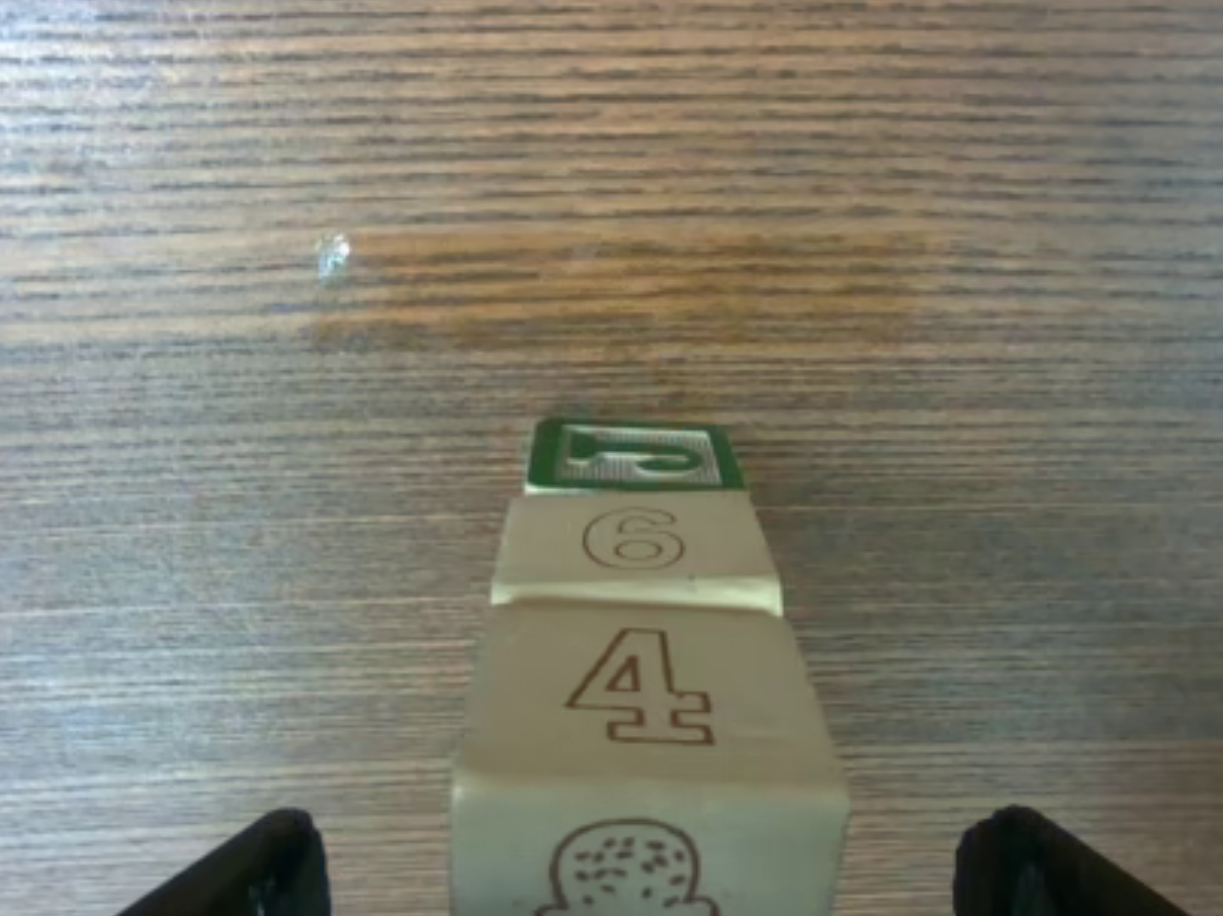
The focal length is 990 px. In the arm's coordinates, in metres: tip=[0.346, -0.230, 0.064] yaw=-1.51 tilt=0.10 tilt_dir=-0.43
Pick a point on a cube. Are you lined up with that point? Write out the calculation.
Cube: at (647, 796)
Going straight down, the gripper lands at: (650, 860)
Gap right in the picture ≈ -0.001 m
Gap up in the picture ≈ 0.019 m
Picture right, in the arm's axes = (cos(yaw), sin(yaw)) = (cos(-1.51), sin(-1.51)) = (0.061, -0.998)
Picture up, in the arm's axes = (-sin(yaw), cos(yaw)) = (0.998, 0.061)
Move = gap right · picture right + gap up · picture up = -0.001 · (0.061, -0.998) + 0.019 · (0.998, 0.061) = (0.019, 0.002) m
New position = tip + move = (0.346, -0.230) + (0.019, 0.002) = (0.365, -0.228) m
Distance to move = √(0.019² + 0.002²) = 0.019 m
Lined up (within 0.02 m)? 0.019 < 0.02, so yes
